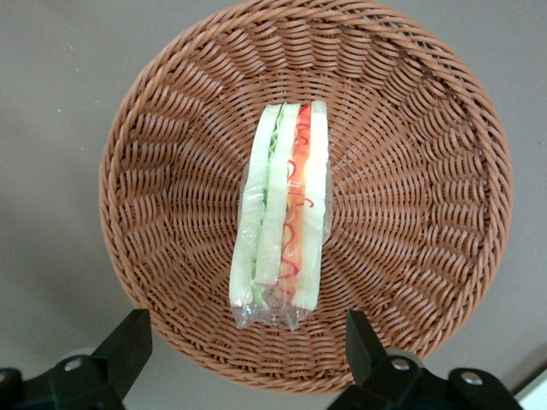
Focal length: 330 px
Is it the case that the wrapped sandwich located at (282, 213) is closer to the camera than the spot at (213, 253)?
Yes

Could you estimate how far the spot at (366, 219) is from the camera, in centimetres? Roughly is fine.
27 centimetres

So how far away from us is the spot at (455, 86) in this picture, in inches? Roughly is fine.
8 inches

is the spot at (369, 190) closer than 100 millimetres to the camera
No

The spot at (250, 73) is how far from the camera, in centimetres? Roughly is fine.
25 centimetres

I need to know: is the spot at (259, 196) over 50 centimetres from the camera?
No

